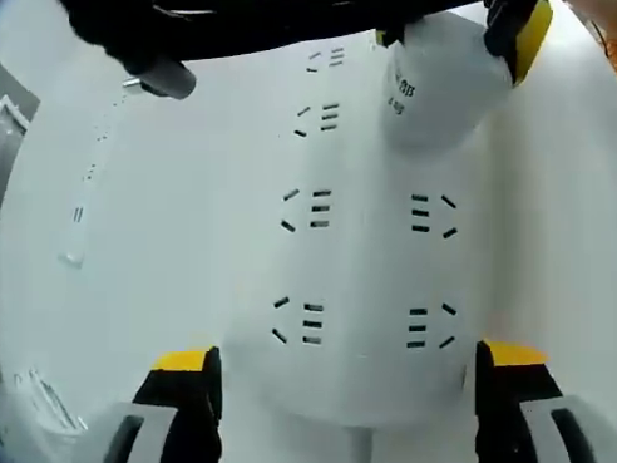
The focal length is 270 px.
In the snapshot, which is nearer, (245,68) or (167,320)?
(167,320)

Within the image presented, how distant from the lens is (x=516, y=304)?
0.358ft

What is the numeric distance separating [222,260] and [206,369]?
0.072m

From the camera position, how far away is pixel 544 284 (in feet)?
0.352

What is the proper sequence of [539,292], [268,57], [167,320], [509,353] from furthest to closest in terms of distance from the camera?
[268,57] > [167,320] > [539,292] > [509,353]

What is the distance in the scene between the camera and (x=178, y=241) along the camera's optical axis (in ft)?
0.505

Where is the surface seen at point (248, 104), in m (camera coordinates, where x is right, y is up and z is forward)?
(-0.043, 0.087, 0.166)

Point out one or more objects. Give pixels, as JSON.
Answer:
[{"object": "white power strip", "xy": [361, 275]}]

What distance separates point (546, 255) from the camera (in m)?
0.111

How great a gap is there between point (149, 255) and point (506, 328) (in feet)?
0.727

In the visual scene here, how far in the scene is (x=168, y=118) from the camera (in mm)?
180

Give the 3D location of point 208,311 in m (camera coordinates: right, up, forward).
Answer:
(-0.058, -0.045, 0.139)

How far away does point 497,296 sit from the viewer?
11.2cm

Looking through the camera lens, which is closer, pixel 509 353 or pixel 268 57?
pixel 509 353

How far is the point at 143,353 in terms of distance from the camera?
14.2 cm

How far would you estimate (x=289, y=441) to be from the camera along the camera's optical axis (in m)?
0.115

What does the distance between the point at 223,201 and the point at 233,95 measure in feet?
0.272

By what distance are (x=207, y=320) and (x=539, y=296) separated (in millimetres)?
193
